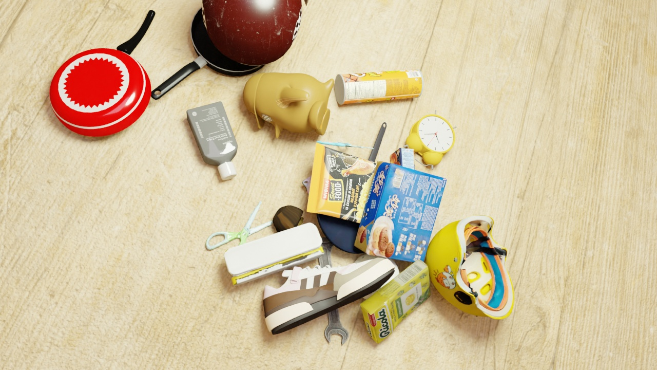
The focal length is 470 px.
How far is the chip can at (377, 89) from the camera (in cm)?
120.0
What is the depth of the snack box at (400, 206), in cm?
106.2
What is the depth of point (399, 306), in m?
1.022
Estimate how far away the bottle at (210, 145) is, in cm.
107.2
